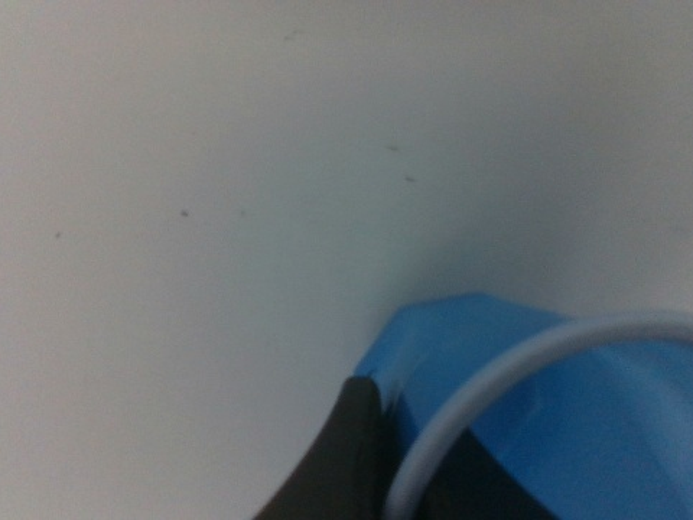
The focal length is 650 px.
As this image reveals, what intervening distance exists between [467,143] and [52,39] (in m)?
0.11

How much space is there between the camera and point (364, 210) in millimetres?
170

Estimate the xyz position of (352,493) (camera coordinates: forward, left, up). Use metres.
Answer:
(0.079, -0.001, -0.028)

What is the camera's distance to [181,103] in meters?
0.17

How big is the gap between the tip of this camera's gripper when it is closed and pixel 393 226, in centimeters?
6.4

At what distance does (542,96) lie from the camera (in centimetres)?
16.8

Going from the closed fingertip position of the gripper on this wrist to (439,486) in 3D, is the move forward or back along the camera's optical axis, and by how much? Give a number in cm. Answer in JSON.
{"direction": "back", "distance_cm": 3.9}

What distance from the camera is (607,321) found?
172mm

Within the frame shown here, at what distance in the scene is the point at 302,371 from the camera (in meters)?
0.17

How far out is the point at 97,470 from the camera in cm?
17.7

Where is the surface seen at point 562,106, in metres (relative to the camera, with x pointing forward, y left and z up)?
(0.169, -0.056, 0.040)

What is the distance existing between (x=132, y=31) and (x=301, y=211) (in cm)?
6.1

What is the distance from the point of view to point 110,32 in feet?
0.55

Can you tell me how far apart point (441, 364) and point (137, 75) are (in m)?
0.11

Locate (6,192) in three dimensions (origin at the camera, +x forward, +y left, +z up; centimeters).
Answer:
(17.0, 8.6, 1.7)

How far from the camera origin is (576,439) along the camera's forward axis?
17.0cm

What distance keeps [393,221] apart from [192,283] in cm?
5.5

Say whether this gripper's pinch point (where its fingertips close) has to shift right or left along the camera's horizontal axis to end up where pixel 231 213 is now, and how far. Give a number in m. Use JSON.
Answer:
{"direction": "left", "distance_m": 0.039}

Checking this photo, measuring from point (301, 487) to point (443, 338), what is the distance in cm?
9.5

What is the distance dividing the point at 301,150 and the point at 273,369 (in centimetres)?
5.8

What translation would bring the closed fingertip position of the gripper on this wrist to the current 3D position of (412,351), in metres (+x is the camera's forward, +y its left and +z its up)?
(0.050, -0.008, 0.005)

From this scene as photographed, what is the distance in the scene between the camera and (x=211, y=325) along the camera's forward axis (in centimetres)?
17.3
